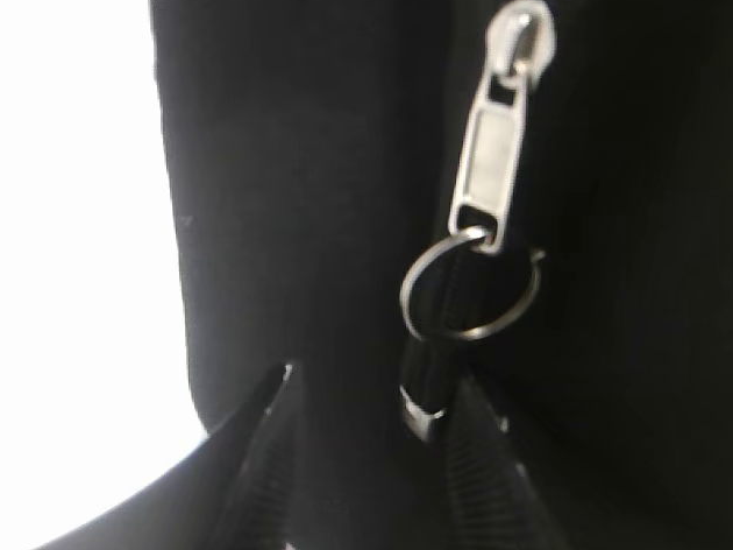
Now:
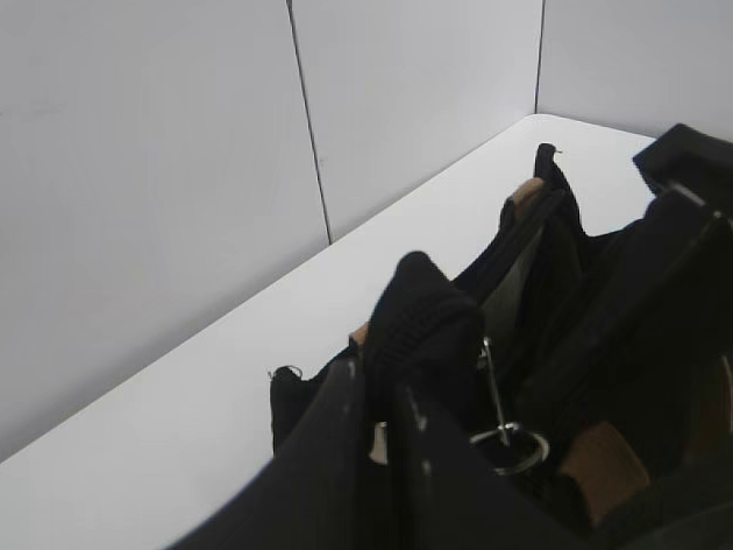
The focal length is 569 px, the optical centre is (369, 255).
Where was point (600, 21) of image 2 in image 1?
out of view
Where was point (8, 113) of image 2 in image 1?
out of view
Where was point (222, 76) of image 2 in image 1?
out of view
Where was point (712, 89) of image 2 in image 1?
out of view
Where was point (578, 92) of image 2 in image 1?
out of view
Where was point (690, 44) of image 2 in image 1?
out of view
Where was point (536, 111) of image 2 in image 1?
out of view
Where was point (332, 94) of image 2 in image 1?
out of view
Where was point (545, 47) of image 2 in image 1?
out of view
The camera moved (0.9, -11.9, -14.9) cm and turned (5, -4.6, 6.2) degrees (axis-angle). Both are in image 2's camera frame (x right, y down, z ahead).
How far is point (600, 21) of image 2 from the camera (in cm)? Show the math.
Same point in image 1: out of view, so can't triangulate
Estimated depth ≈ 72.3 cm
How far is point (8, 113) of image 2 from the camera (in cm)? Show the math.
Same point in image 1: out of view, so can't triangulate
Estimated depth ≈ 36.8 cm
